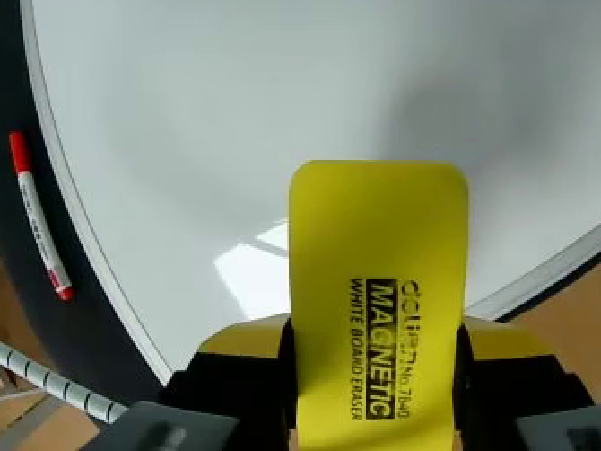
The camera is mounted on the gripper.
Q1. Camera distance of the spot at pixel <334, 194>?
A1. I'd estimate 4 in.

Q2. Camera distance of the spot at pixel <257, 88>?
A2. I'd estimate 8 in.

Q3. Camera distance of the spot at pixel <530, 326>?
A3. I'd estimate 8 in.

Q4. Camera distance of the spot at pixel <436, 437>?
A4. I'd estimate 4 in.

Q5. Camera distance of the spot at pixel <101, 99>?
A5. I'd estimate 9 in.

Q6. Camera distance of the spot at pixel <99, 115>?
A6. I'd estimate 9 in.

